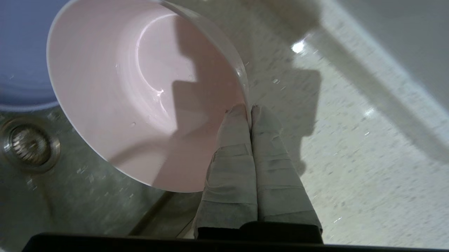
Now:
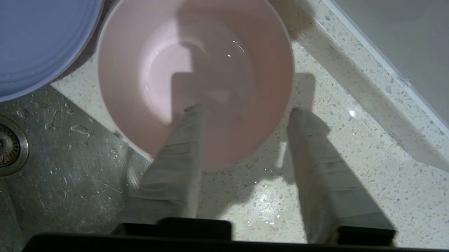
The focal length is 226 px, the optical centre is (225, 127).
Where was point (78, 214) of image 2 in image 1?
[103, 210]
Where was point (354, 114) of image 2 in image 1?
[368, 115]
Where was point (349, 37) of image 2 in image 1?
[361, 42]
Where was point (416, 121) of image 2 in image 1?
[429, 121]
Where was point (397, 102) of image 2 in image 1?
[410, 102]
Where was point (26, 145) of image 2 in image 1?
[57, 145]
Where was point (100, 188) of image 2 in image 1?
[123, 186]
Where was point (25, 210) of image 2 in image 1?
[56, 206]
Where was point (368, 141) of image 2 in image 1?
[382, 141]
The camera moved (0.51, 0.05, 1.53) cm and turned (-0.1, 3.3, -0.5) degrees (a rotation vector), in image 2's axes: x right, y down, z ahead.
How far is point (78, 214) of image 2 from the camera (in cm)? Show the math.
In image 1: (103, 210)
Lens distortion: small
Corrected for the turn = (103, 210) rotated by (0.1, -3.3, 0.5) degrees = (85, 211)
Disparity in x = 85 - 78 = 7 px, too small to triangulate
Estimated depth ≈ 43.8 cm
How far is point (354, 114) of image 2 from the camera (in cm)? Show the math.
In image 1: (368, 115)
Lens distortion: small
Corrected for the turn = (368, 115) rotated by (0.1, -3.3, 0.5) degrees = (351, 116)
Disparity in x = 351 - 354 = -3 px, too small to triangulate
Estimated depth ≈ 20.6 cm
